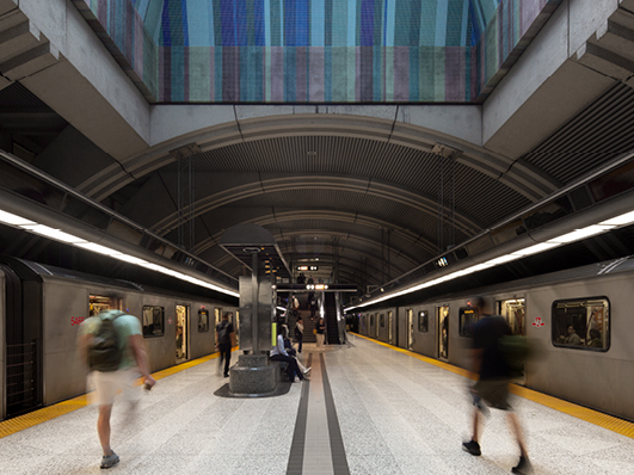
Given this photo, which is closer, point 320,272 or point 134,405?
point 134,405

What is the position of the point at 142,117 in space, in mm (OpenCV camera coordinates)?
(-3214, -2209, 9129)

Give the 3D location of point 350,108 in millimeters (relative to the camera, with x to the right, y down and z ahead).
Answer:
(631, -2458, 9463)

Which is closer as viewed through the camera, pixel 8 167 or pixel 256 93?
pixel 8 167

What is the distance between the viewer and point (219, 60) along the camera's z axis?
30.6ft

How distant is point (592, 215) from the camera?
4.74 meters

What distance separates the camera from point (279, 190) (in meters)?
14.8

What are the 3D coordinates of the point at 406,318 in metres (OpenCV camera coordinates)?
(3.77, 3.40, 21.07)

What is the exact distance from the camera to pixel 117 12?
7476 mm

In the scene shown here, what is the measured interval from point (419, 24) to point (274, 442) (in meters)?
7.68

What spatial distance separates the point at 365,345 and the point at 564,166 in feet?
53.9

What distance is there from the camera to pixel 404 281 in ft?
50.8

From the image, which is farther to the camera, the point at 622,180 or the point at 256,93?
the point at 256,93

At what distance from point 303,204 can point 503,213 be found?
25.6 ft

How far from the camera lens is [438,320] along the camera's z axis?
15.1 meters

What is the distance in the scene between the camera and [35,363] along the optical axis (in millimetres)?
6908

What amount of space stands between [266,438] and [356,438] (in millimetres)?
967

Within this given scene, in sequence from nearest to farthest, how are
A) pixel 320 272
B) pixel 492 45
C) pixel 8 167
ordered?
pixel 8 167
pixel 492 45
pixel 320 272

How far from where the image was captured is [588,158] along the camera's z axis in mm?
8233

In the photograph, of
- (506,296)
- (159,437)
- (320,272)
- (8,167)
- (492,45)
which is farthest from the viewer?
(320,272)

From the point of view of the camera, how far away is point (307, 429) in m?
5.87

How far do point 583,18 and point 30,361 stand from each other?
828 centimetres

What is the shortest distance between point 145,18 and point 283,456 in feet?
24.9
